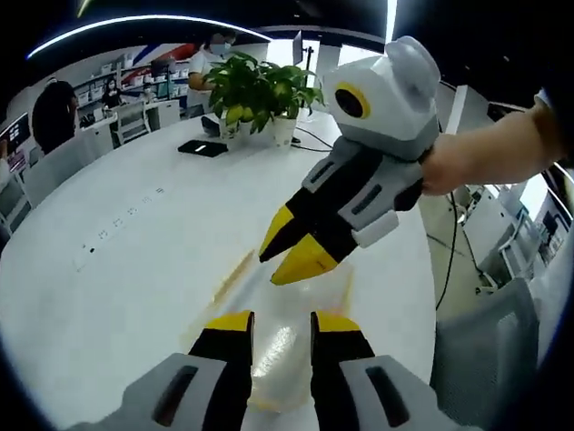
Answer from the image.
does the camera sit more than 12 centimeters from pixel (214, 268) Yes.
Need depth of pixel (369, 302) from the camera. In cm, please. 23.4 centimeters.
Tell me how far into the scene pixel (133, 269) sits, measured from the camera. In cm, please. 21.1 centimeters.
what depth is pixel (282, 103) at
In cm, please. 50.0 centimeters.
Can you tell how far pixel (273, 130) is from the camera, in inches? 22.0 inches.
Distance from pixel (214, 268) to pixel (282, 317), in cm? 11.3 centimeters.
